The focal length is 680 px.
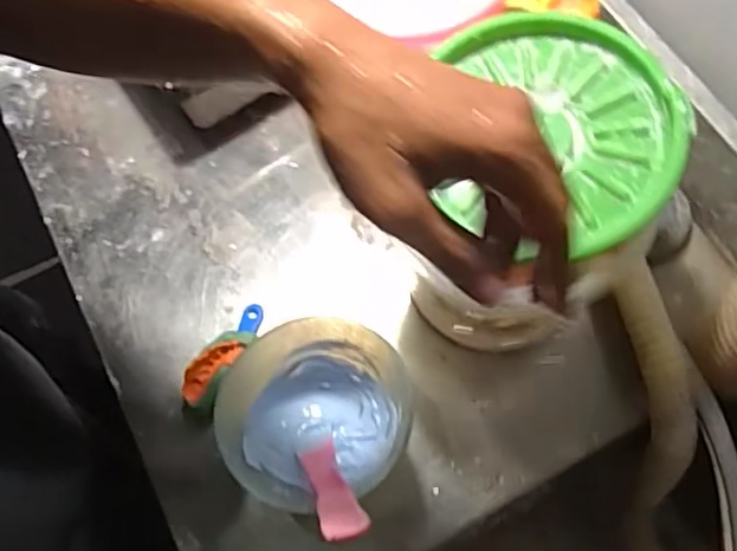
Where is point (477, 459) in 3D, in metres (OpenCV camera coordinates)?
(0.083, 0.140, 0.523)

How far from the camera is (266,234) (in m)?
0.604

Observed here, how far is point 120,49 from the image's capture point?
0.326 meters

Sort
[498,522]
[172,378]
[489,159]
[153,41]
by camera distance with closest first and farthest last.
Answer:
[489,159]
[153,41]
[172,378]
[498,522]

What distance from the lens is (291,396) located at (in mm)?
518

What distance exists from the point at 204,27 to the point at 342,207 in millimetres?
333

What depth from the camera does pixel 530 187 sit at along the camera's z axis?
0.266 metres

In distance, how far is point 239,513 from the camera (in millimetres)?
504

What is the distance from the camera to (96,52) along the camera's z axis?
0.335 meters

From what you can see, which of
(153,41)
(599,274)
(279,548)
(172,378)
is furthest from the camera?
(172,378)

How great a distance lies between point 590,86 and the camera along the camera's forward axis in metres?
0.434

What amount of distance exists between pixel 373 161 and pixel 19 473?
0.276 meters

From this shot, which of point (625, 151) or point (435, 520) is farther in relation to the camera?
point (435, 520)

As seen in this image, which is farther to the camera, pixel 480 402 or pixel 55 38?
pixel 480 402

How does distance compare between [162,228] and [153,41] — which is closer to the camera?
[153,41]

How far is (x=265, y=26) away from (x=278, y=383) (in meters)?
0.308

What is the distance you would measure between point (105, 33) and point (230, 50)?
0.075m

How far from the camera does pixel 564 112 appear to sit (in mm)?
433

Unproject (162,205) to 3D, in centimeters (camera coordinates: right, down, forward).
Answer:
(-18.4, -6.3, 60.9)

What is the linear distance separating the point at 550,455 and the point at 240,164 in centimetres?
36.8

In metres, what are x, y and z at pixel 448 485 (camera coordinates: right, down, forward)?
(0.061, 0.158, 0.516)

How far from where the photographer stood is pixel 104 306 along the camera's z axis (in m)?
0.576

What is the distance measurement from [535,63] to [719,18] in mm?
165
